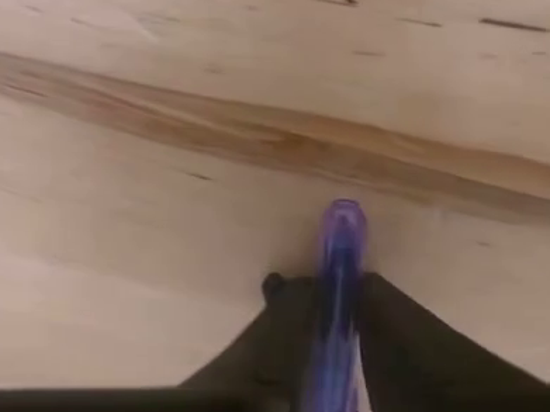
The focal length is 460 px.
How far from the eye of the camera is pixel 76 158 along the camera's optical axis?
98mm

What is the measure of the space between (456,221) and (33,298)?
10.4 cm

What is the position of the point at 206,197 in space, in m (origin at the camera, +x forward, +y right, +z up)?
(0.099, -0.015, 0.002)

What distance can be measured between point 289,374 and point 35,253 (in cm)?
7.7

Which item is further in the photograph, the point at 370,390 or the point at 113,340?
the point at 113,340

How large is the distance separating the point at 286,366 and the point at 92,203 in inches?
2.45

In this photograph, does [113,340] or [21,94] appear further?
[113,340]

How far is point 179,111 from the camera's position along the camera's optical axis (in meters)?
0.09

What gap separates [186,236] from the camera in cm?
10.4

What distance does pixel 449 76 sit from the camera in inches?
3.30

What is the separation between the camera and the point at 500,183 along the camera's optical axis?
0.09 metres

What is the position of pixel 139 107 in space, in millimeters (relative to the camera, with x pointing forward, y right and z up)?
(92, -27, 19)

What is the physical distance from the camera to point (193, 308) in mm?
113

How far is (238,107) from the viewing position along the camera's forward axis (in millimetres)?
90

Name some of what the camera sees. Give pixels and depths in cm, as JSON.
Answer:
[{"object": "purple marker", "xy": [338, 265], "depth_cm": 10.2}]

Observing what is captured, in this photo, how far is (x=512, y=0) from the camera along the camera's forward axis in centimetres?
7.7

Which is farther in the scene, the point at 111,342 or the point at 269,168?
the point at 111,342

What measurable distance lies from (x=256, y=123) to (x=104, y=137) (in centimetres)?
3.2
